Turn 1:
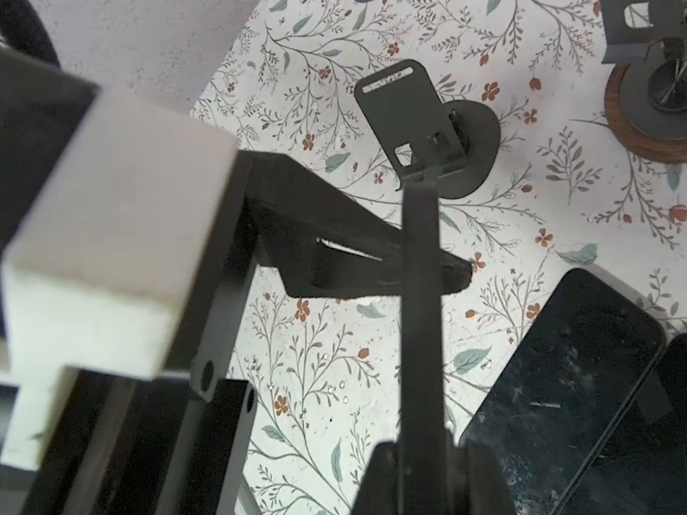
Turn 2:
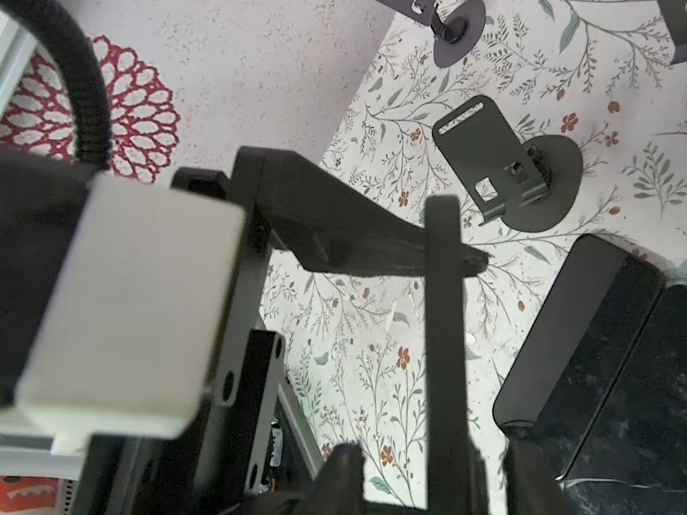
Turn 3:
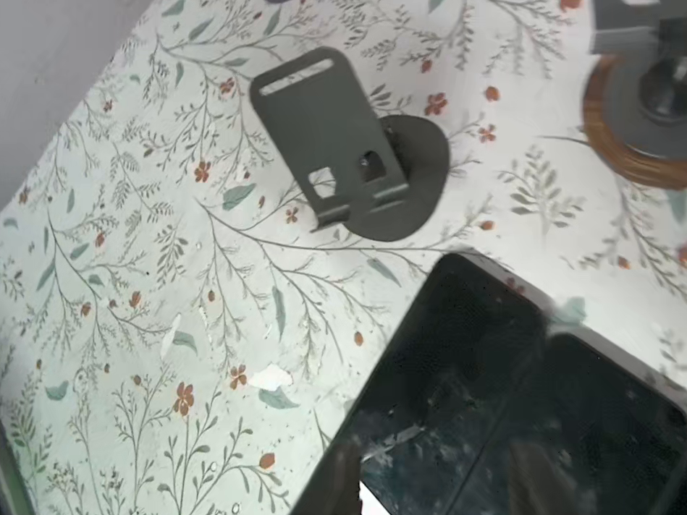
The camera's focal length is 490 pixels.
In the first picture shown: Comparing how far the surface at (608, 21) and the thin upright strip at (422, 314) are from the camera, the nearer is the thin upright strip at (422, 314).
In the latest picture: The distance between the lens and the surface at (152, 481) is thirty-six centimetres.
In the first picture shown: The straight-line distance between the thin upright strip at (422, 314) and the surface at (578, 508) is twenty-six centimetres.
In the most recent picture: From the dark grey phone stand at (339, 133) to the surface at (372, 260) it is nine centimetres.
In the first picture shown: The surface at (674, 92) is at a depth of twenty-seven centimetres.
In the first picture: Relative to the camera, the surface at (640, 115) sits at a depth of twenty-nine centimetres.
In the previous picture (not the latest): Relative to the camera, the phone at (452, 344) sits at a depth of ten centimetres.
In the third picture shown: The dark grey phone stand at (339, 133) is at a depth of twenty-five centimetres.
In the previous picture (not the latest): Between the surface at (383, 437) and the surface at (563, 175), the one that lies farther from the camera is the surface at (383, 437).
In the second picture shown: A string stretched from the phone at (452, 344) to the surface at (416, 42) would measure fifty-nine centimetres.
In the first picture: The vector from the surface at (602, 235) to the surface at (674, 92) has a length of ten centimetres.
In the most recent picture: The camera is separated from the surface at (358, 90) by twenty-three centimetres.
